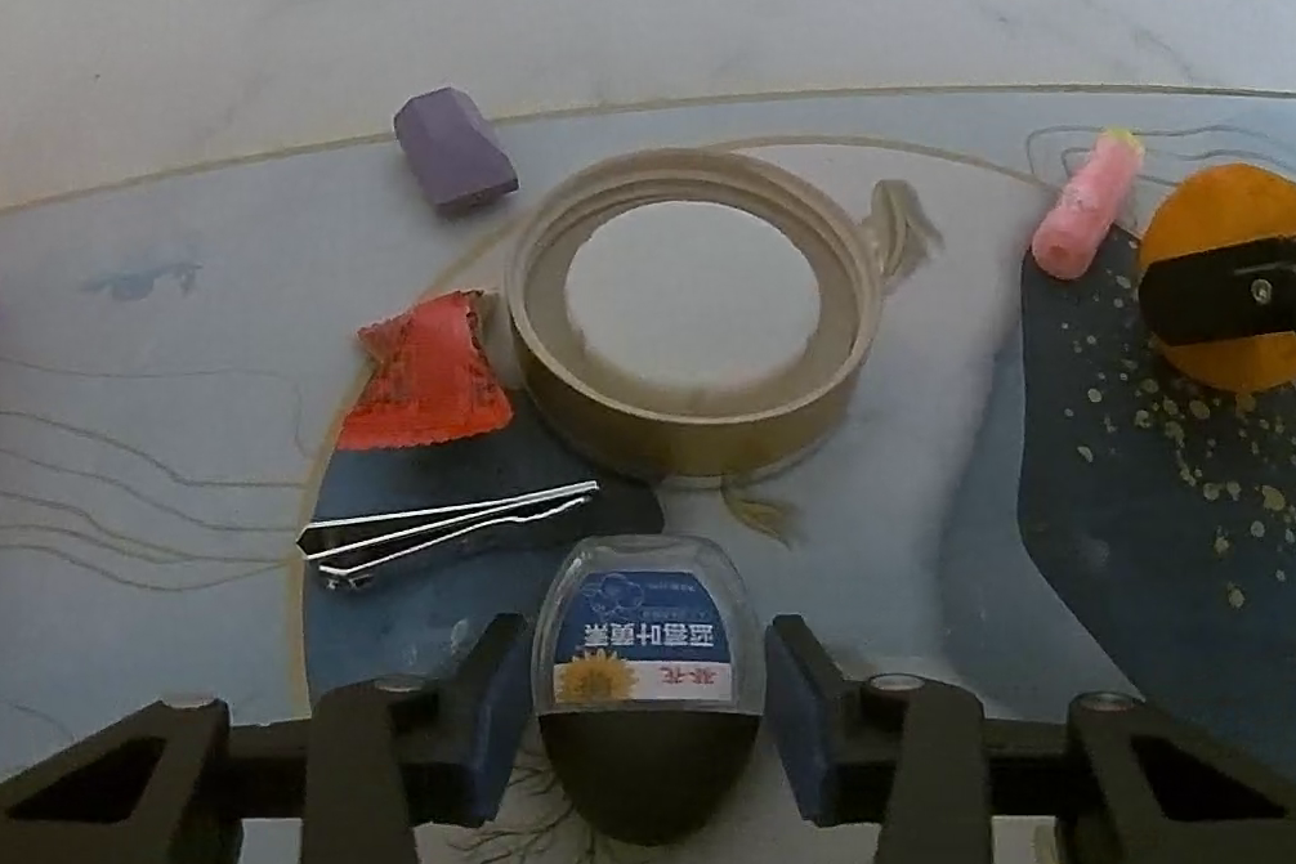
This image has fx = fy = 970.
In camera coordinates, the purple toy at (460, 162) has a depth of 23.0 cm.
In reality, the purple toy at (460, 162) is 2.2 cm wide.
